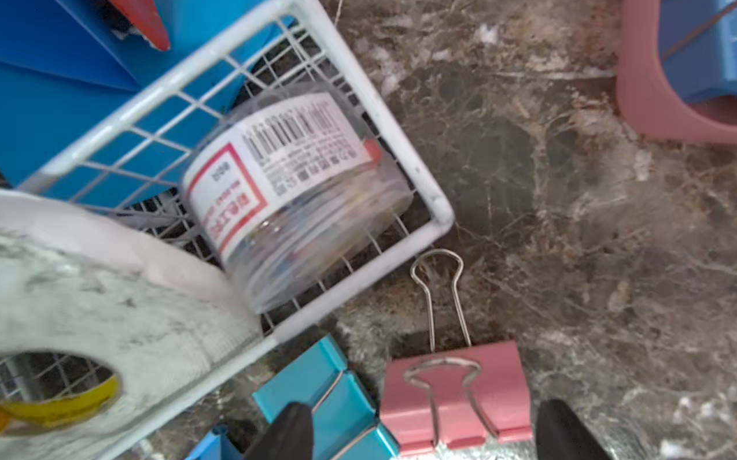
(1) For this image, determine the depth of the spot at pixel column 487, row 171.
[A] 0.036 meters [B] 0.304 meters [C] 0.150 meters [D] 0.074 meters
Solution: C
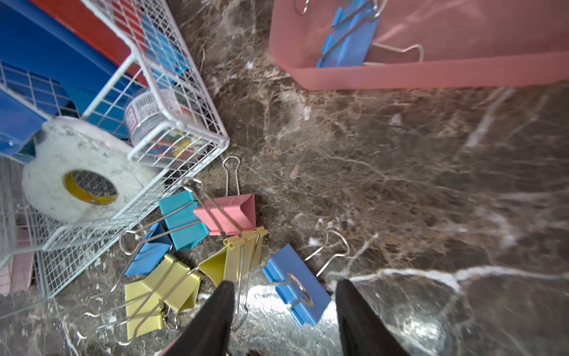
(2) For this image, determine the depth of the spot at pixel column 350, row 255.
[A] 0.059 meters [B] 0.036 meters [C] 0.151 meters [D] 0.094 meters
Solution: C
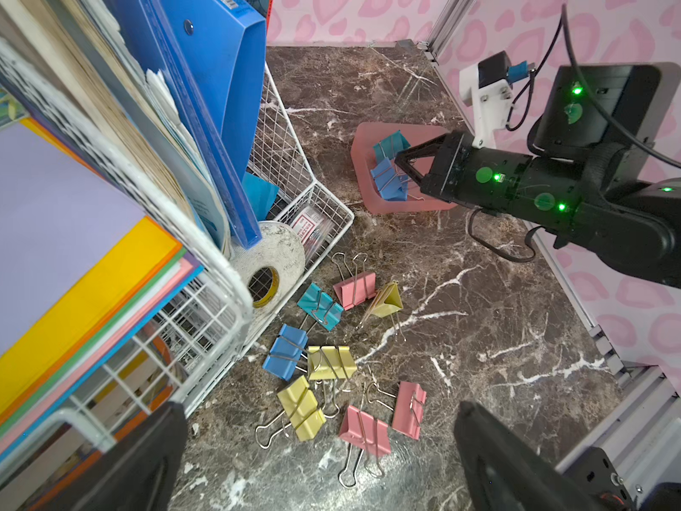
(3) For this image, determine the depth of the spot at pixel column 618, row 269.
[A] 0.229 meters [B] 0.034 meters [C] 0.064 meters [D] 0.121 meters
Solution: A
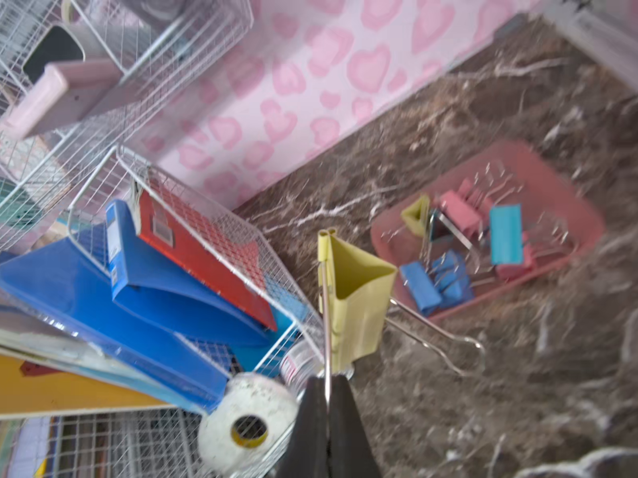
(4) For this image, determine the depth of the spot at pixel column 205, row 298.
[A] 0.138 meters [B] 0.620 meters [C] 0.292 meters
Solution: C
